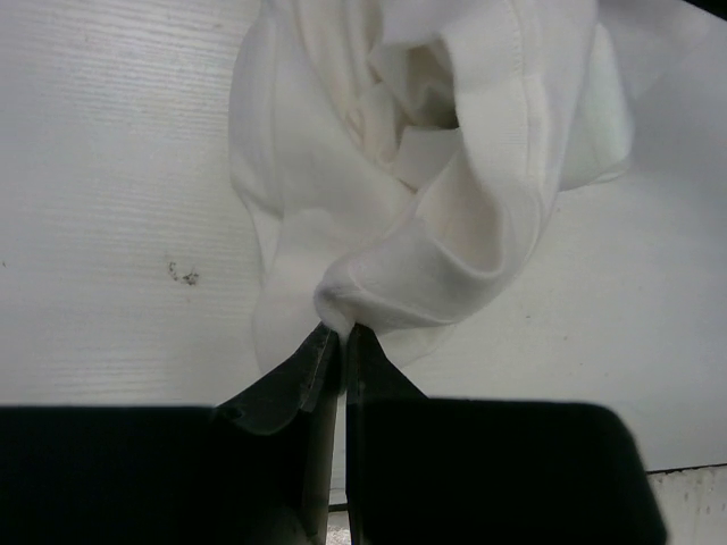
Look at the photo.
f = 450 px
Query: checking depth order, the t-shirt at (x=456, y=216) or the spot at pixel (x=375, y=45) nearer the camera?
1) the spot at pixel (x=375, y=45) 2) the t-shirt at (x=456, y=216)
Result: 2
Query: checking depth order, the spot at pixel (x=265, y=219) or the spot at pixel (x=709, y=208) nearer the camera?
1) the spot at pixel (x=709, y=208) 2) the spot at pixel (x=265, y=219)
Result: 2
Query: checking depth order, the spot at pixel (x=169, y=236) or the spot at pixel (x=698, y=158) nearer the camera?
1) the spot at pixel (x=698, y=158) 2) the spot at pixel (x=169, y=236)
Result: 2
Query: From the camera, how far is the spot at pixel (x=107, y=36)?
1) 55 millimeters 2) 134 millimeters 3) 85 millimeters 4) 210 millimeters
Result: 4
